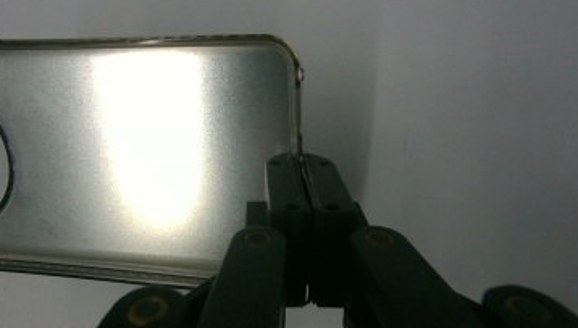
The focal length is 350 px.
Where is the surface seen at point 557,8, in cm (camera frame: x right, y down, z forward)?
(9.0, -5.2, 12.2)

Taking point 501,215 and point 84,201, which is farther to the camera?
point 501,215

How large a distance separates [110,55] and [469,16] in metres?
0.123

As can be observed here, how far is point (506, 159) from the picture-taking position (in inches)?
5.09

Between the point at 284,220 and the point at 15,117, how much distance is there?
3.54 inches

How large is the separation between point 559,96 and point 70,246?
170 mm

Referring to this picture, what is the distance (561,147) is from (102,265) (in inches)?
6.18

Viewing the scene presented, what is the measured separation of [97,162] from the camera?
0.100 metres

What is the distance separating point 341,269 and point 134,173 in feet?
0.211

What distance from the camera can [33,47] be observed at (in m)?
0.093

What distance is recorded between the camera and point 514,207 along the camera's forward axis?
129 millimetres

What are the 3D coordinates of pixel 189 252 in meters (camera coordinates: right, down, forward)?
(-0.030, 0.026, 0.103)

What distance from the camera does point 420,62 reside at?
137mm

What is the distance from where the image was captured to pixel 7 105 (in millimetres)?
99

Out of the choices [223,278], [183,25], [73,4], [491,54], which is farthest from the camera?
[73,4]

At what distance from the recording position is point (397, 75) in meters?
0.139

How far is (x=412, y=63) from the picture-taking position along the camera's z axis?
0.137 meters

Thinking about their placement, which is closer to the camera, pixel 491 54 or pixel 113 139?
pixel 113 139

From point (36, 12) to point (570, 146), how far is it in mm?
278

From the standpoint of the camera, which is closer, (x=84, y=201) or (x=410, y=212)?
(x=84, y=201)

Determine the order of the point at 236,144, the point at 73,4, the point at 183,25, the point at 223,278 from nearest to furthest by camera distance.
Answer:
the point at 223,278
the point at 236,144
the point at 183,25
the point at 73,4

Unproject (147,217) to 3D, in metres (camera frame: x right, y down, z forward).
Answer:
(-0.042, 0.016, 0.101)

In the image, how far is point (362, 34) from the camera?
0.143 meters
